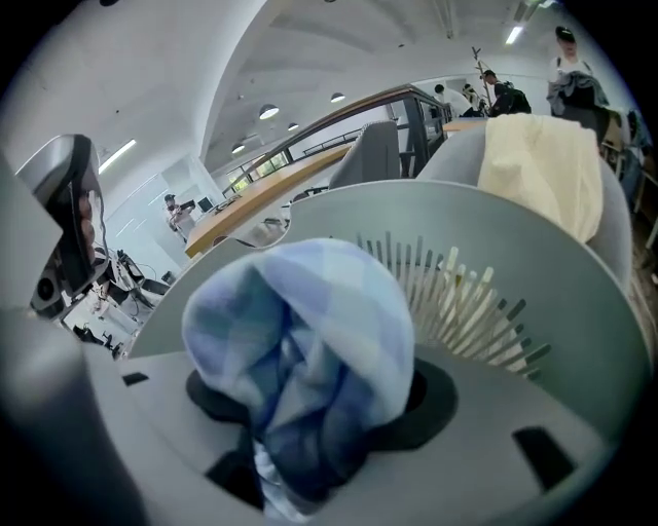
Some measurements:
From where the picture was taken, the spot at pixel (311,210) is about one hundred ninety-three millimetres away.
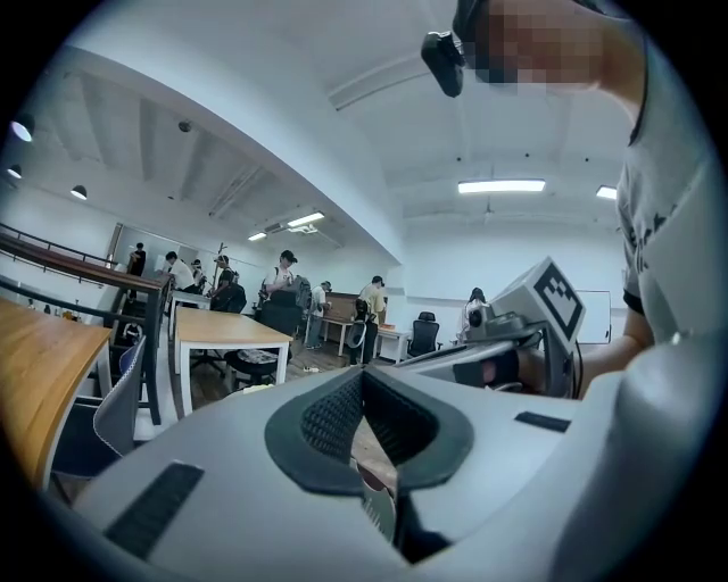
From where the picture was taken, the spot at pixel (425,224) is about three thousand four hundred sixty-eight millimetres away.
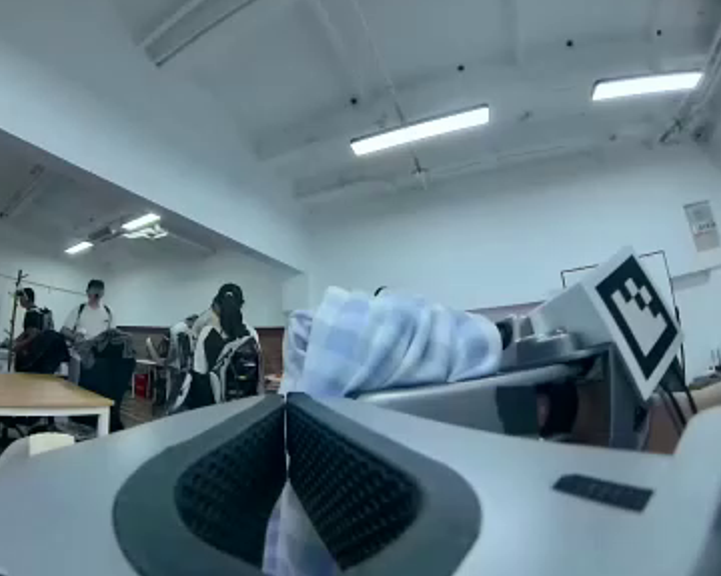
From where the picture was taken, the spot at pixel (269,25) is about one thousand seven hundred six millimetres away.
